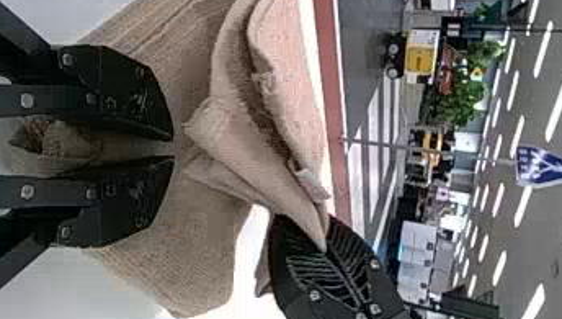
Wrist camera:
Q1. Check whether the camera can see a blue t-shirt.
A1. no

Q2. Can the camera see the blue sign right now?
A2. yes

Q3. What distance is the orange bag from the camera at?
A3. can't see any orange bag

